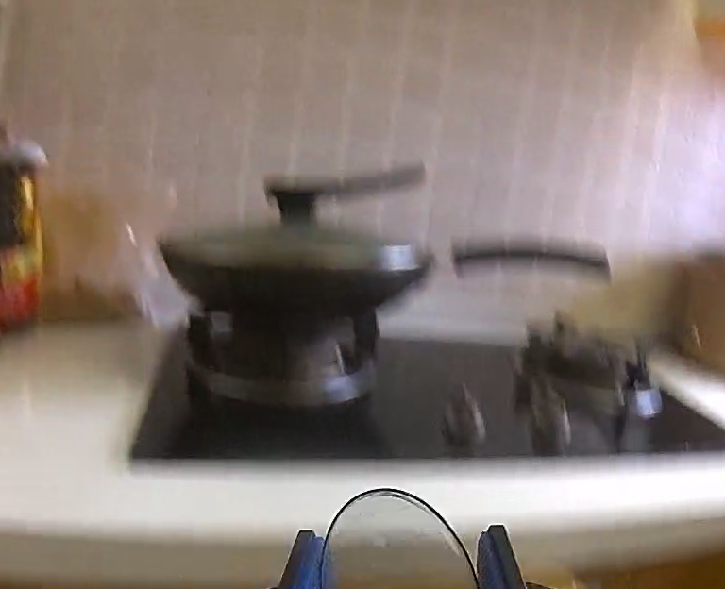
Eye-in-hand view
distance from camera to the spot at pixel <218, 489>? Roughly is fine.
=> 416 millimeters.
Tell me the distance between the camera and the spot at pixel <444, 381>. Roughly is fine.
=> 706 millimeters.
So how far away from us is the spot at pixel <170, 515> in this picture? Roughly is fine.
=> 373 millimeters.
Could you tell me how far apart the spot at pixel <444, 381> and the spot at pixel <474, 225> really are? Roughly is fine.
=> 373 millimeters.
